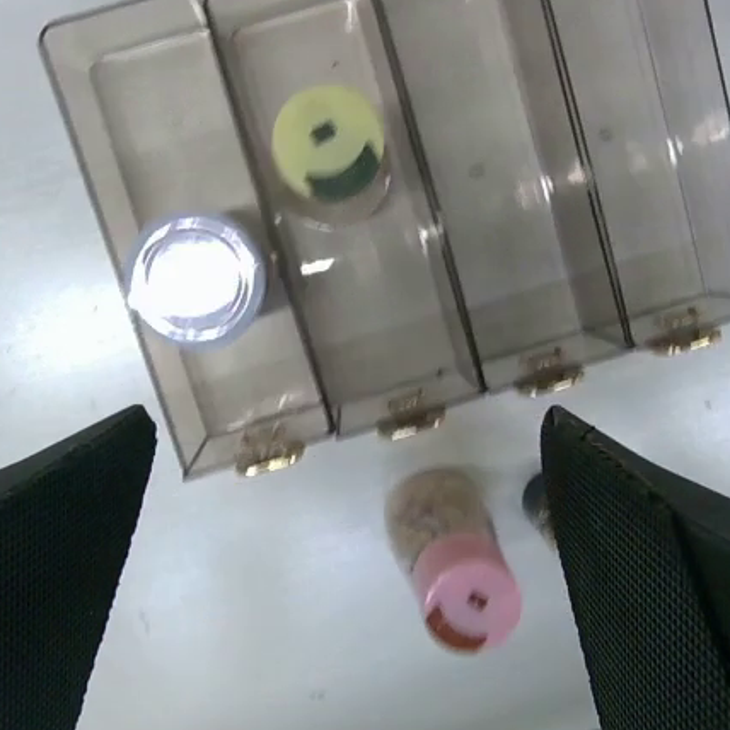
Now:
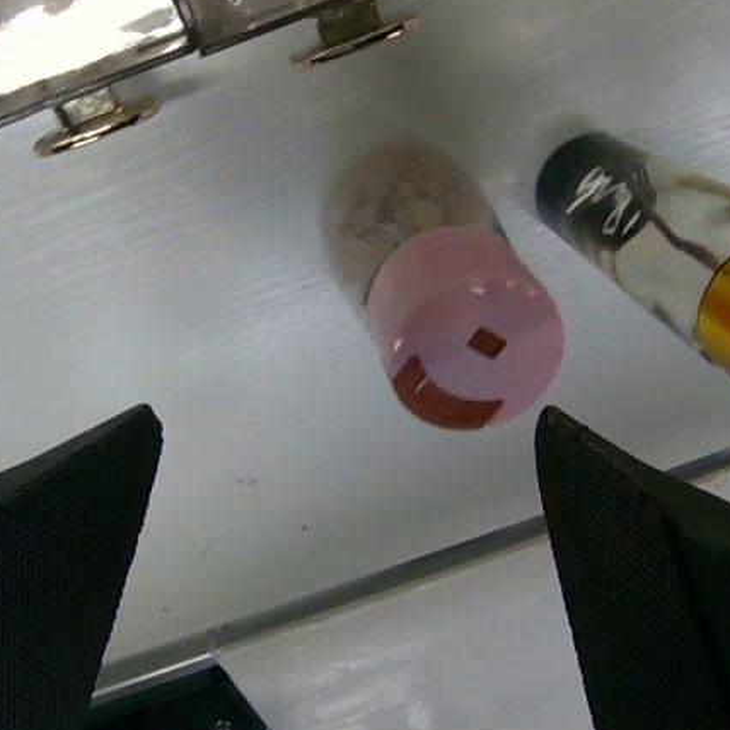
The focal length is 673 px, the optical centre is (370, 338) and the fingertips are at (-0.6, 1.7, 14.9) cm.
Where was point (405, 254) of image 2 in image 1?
[438, 543]
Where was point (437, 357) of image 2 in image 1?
[451, 607]
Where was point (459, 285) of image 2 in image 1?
[466, 564]
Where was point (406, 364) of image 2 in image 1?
[433, 610]
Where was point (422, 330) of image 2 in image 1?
[444, 589]
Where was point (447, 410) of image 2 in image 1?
[455, 640]
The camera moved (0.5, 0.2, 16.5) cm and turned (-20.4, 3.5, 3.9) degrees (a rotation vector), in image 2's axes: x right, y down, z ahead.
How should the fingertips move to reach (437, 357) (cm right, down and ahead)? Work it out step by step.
Match in image 1: (451, 607)
Lens distortion: small
With the camera's turn undone = (451, 607) rotated by (20.4, -3.5, -3.9) degrees = (414, 349)
Parallax in x = 414 − 437 = -23 px
Pixels from centre = 414 − 370 = 44 px
Depth = (focal length × move right − pixels from centre × move ahead) ÷ parallax = (673 × 0.5 − 44 × 16.5) ÷ (-23) = (336.5 − 726) ÷ (-23) = -389.5 ÷ (-23) = 16.9 cm
Right of the camera = (x − centre x) × depth ÷ focal length = (437 − 370) × 16.9 ÷ 673 = 1.7 cm
Down from the camera = (y − centre y) × depth ÷ focal length = (357 − 338) × 16.9 ÷ 673 = 0.5 cm
From the fingertips = (right, down, depth) − fingertips = (1.7, 0.5, 16.9) − (-0.6, 1.7, 14.9) = (2.3, -1.2, 2.0) cm
Is that point where the fingertips would close? no
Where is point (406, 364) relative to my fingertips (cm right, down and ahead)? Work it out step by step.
Match in image 1: (433, 610)
Lens distortion: small, but the point shifts too little to triangulate reliably
Estimated depth ≈ 16.9 cm
Right of the camera = (x − centre x) × depth ÷ focal length = (406 − 370) × 16.9 ÷ 673 = 0.9 cm
Down from the camera = (y − centre y) × depth ÷ focal length = (364 − 338) × 16.9 ÷ 673 = 0.7 cm
From the fingertips = (right, down, depth) − fingertips = (0.9, 0.7, 16.9) − (-0.6, 1.7, 14.9) = (1.5, -1.0, 2.0) cm
Is that point where the fingertips would close? no
